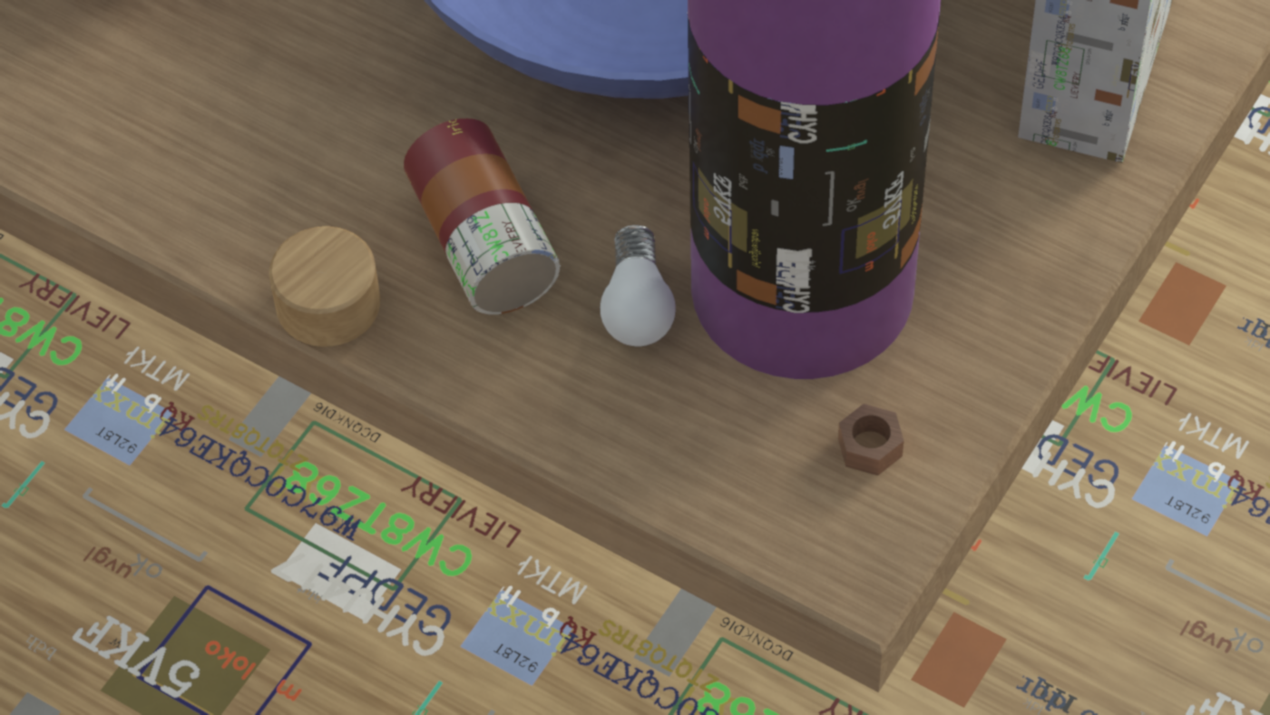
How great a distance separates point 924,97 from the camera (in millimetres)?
982

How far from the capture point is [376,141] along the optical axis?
3.723ft

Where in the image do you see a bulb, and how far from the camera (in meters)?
(637, 291), 1.067 meters

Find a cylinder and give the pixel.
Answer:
[325,286]

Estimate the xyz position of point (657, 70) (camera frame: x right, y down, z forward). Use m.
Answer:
(0.008, -0.101, 1.138)

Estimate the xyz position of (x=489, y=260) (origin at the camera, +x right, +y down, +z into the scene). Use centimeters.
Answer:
(-4.8, -3.2, 106.8)

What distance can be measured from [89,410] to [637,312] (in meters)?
0.820

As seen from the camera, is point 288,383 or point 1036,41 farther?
point 288,383

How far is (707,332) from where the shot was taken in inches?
42.80

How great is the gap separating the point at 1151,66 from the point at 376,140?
10.85 inches

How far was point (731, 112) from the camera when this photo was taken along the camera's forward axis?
96.9cm

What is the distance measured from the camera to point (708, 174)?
101.0 cm

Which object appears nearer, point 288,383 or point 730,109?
point 730,109

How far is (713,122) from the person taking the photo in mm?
983

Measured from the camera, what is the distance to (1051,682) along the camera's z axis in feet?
5.633

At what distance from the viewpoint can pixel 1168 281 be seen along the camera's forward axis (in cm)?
185.6

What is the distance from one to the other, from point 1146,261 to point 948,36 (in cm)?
11.0

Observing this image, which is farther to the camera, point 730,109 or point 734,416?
point 734,416

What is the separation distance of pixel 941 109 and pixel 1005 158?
0.031 m
